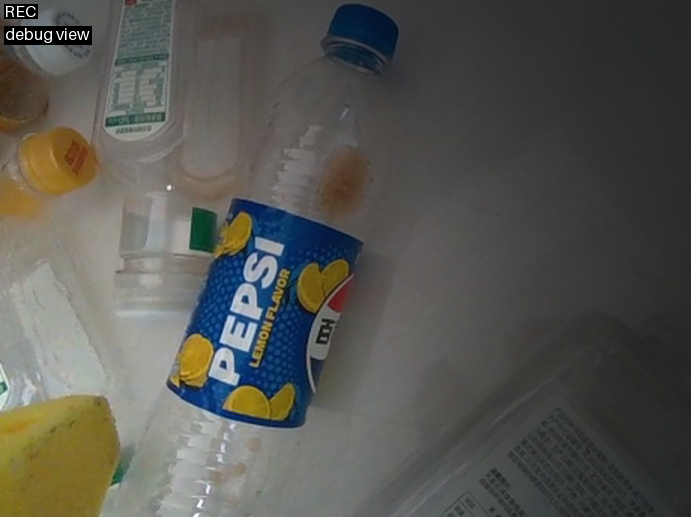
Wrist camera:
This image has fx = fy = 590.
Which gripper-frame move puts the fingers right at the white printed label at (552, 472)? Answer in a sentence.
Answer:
It's 5 cm right, 8 cm down and 6 cm forward.
